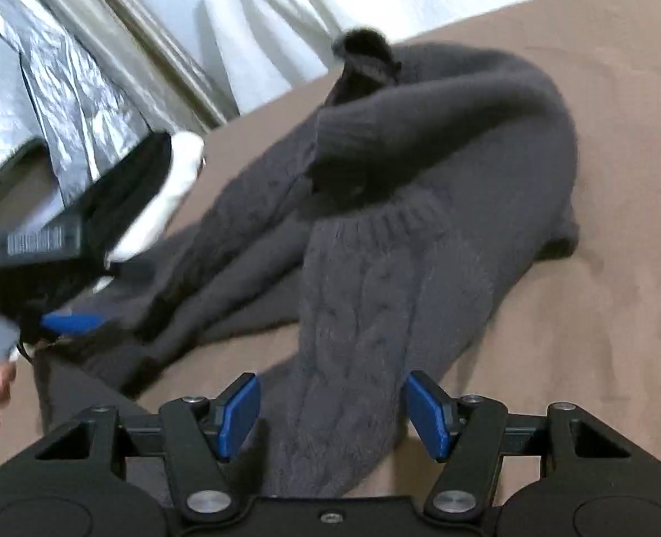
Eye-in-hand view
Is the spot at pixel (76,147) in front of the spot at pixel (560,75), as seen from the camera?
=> nope
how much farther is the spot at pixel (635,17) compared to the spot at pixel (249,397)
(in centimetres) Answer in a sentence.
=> Taking the spot at pixel (249,397) as the reference, the spot at pixel (635,17) is farther away by 20.7 cm.
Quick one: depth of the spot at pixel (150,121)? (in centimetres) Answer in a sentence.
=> Relative to the camera, the spot at pixel (150,121) sits at a depth of 114.9 cm.
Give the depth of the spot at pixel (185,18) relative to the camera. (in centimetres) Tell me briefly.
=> The depth of the spot at pixel (185,18) is 113.0 cm.
